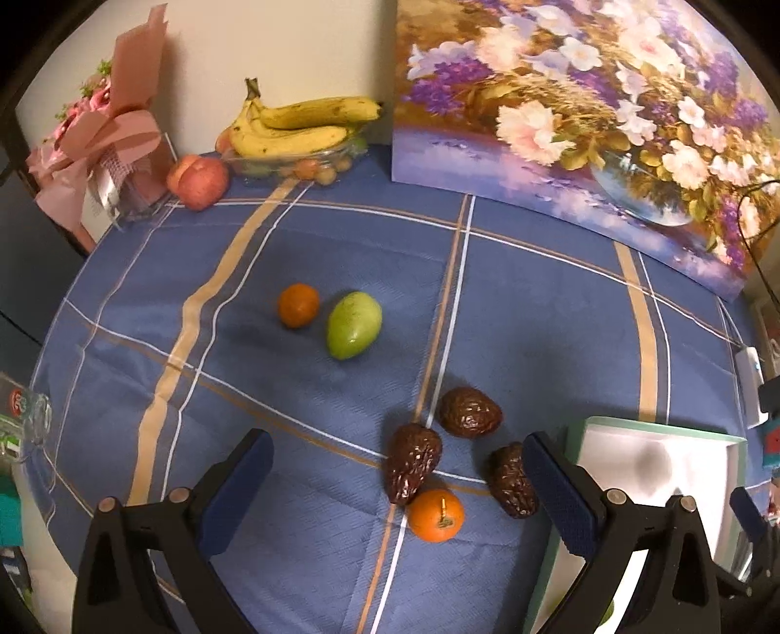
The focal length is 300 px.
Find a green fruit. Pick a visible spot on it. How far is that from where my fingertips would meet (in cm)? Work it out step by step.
Where the fingertips would meet: at (393, 420), depth ≈ 13.1 cm
Green fruit: at (356, 318), depth ≈ 20.8 cm
Ahead = object depth − fingertip depth = 20.8 − 13.1 = 7.7 cm
Right of the fingertips ≈ -2.6 cm
Down from the fingertips ≈ -5.2 cm
Distance = √(ahead² + right² + down²) = √(7.7² + (-2.6)² + (-5.2)²) = 9.6 cm
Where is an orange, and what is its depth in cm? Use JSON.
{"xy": [434, 513], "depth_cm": 15.3}
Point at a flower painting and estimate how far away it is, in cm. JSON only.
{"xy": [591, 150], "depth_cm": 21.7}
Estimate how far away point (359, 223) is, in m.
0.29
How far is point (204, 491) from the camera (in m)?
0.06
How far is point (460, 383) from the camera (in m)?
0.22
